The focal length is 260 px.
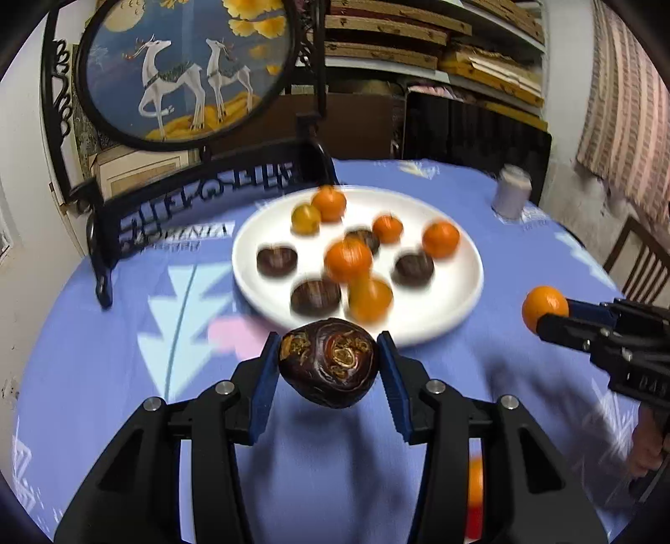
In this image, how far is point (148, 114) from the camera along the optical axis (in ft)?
0.668

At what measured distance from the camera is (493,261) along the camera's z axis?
0.292 meters

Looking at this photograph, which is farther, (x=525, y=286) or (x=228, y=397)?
(x=525, y=286)

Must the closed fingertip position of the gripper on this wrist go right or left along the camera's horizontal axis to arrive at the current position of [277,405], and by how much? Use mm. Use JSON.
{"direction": "left", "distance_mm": 39}

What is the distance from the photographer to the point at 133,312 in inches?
8.28

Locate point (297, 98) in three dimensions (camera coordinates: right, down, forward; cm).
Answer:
(-14.3, -71.9, 87.9)

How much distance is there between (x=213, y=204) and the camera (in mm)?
341

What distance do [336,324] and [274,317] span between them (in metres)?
0.077

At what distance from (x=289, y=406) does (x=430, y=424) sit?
124 millimetres

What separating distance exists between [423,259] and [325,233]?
126 mm

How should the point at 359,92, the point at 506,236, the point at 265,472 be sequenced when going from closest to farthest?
the point at 265,472
the point at 506,236
the point at 359,92

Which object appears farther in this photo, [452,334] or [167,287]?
[167,287]

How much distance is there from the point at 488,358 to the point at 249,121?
0.392 m

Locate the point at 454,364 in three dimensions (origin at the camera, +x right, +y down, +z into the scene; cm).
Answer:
(10.2, 7.5, 18.6)

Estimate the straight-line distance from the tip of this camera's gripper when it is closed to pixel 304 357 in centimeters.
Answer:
3.2

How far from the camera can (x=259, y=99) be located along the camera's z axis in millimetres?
286

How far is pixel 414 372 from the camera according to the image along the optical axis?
0.086m

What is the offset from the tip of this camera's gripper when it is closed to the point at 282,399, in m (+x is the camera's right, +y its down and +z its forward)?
(-0.035, 0.055, 0.034)

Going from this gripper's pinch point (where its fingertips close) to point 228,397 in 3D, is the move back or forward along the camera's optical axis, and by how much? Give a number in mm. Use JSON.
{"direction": "back", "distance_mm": 60}

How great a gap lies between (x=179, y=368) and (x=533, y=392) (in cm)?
30.4

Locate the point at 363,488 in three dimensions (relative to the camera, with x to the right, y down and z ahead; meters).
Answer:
(0.020, 0.134, 0.118)

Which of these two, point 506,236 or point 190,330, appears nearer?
point 190,330

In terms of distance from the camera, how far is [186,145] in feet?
0.848

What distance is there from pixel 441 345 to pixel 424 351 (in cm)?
1.8

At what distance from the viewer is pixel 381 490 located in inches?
4.55

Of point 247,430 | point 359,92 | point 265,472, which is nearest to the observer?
point 247,430

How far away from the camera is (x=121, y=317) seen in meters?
0.205
